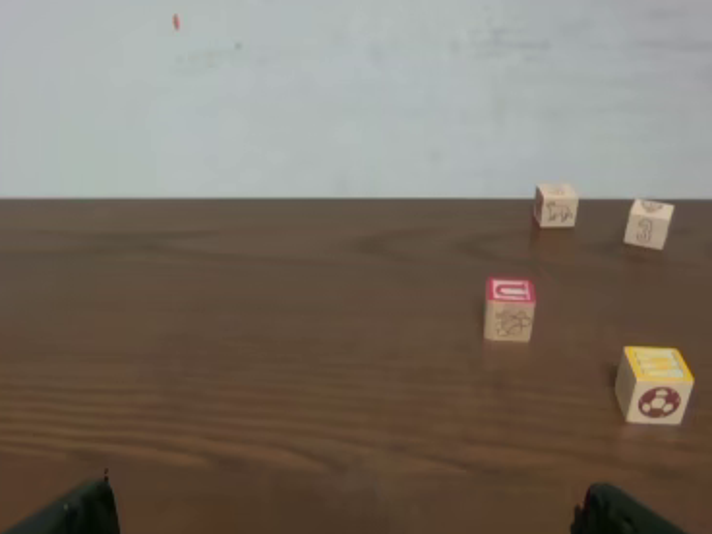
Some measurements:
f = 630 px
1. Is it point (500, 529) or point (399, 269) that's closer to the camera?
point (500, 529)
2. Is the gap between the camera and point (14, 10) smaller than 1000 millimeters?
yes
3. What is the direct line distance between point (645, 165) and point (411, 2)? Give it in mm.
around 260 millimeters
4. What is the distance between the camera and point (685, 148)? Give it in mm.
around 575 millimeters
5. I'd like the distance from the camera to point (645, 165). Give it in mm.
around 585 millimeters
